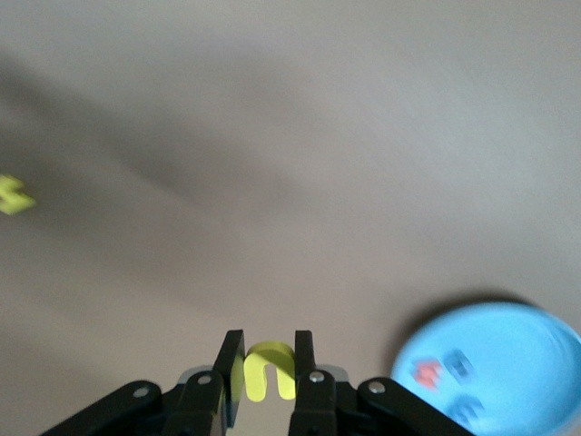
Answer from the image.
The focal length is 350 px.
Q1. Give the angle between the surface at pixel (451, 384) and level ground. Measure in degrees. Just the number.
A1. 1

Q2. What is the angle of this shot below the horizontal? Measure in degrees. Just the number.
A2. 70

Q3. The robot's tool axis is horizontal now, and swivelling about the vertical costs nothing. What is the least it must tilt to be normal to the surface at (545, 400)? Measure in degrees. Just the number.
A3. 67

